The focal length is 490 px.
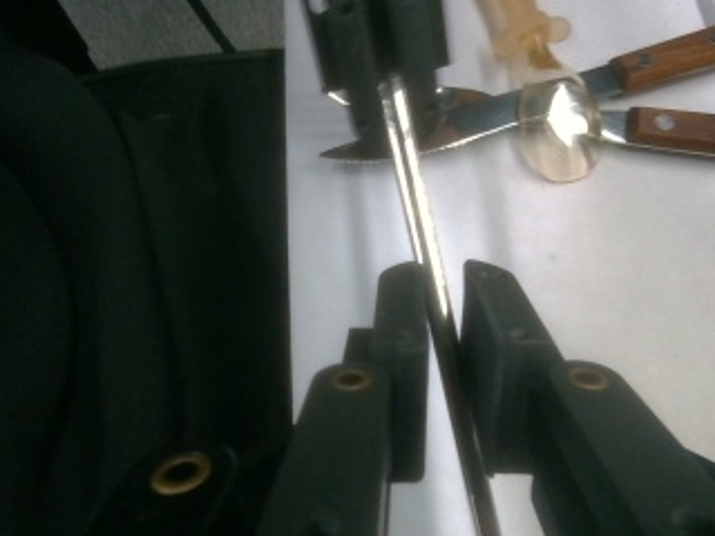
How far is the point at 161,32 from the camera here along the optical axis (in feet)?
3.21

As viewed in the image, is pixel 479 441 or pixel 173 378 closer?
pixel 479 441

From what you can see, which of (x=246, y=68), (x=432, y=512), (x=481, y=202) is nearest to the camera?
(x=432, y=512)

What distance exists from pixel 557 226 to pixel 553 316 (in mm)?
31

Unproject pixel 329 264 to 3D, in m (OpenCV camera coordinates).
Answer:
(-0.009, -0.001, 0.165)

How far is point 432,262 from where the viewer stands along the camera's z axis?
0.10 meters

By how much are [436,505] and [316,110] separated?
14.1 cm

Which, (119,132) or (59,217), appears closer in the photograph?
(59,217)

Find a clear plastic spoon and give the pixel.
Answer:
[557, 128]

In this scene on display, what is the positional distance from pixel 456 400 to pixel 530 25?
141mm

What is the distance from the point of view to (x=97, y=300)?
0.21 m

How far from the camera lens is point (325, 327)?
160 mm

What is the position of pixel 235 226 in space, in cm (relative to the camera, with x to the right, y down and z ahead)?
(-5.6, -1.9, 23.3)

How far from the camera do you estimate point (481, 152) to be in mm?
169

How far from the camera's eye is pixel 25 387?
19.0 centimetres

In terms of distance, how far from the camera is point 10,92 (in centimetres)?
23.8

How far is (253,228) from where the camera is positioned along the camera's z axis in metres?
0.23

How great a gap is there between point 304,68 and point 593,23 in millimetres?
112
